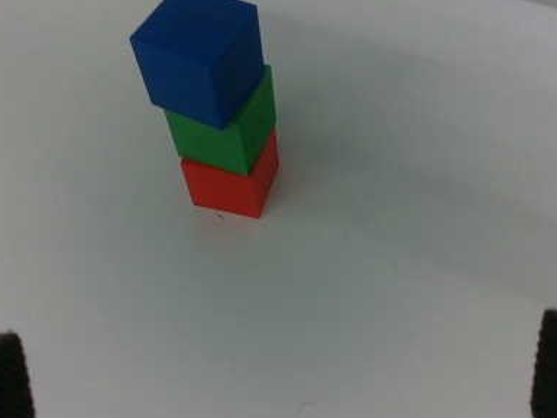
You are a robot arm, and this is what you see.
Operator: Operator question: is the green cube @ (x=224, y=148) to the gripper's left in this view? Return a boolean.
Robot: True
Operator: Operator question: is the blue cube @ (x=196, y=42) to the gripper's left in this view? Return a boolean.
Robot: True
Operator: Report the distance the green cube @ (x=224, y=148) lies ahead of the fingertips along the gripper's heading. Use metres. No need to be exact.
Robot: About 0.29 m.
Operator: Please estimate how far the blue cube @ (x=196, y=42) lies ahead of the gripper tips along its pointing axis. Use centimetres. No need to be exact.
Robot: About 25 cm.
